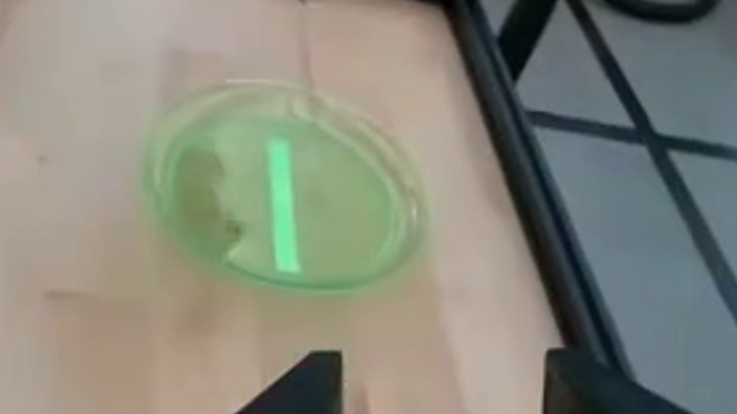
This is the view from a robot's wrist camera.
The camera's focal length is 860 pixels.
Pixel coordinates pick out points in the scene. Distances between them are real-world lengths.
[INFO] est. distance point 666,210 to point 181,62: 73 inches
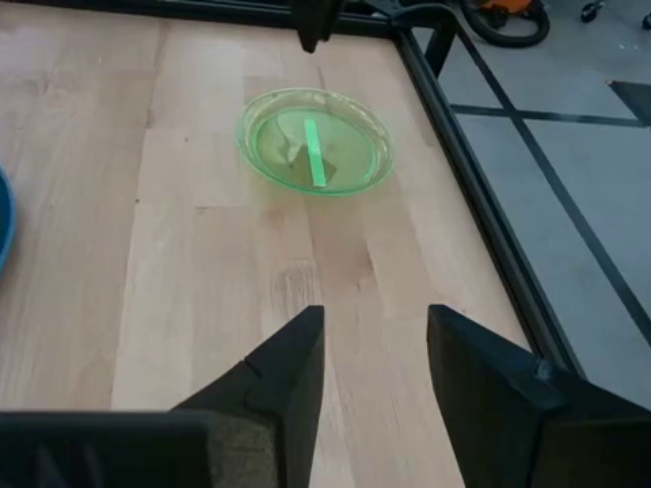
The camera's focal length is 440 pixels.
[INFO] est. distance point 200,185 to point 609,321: 63 inches
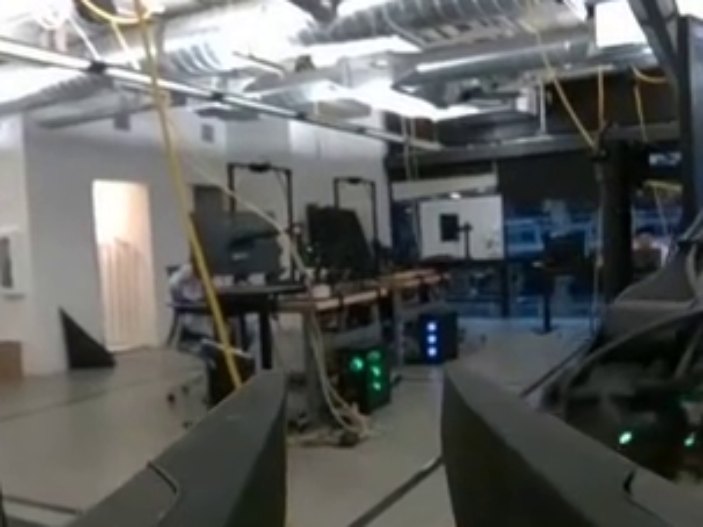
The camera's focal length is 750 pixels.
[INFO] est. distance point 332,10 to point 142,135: 107 inches
